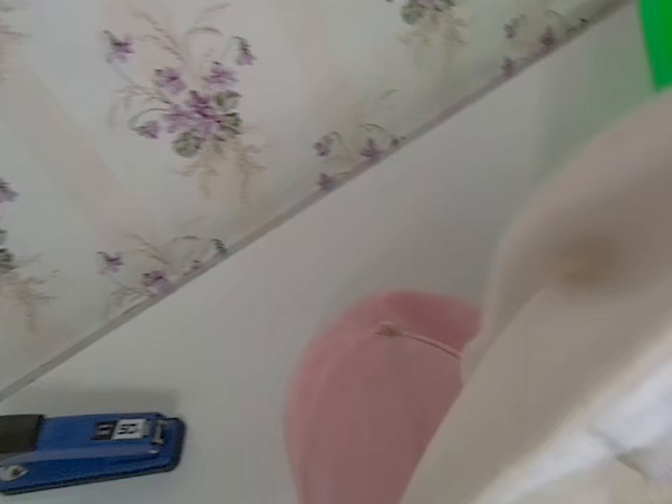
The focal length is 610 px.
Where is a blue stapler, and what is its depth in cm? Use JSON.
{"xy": [36, 450], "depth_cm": 42.9}
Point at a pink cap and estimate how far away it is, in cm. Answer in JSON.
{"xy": [379, 370], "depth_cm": 33.7}
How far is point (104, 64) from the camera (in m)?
0.46
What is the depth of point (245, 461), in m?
0.44
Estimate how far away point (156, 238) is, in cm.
55.5
